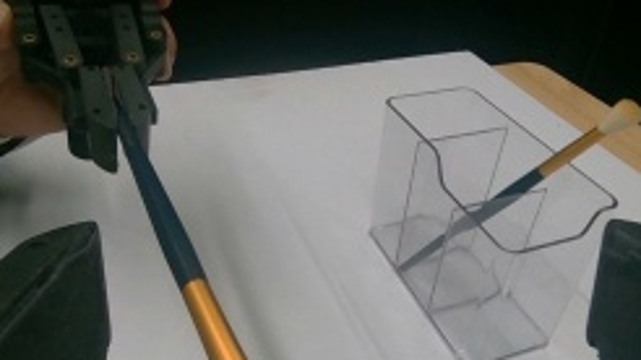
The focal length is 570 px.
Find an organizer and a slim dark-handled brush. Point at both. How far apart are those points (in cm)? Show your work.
Organizer: at (493, 283), depth ≈ 26.7 cm
Slim dark-handled brush: at (624, 113), depth ≈ 25.9 cm
Gap across the image ≈ 9.7 cm
Depth gap = 26.7 − 25.9 = 0.8 cm
Straight-line distance = √(gap across the image² + depth gap²) = √(9.7² + 0.8²) = 9.7 cm
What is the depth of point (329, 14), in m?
1.031
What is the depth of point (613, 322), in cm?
8.7
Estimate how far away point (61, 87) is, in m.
0.234
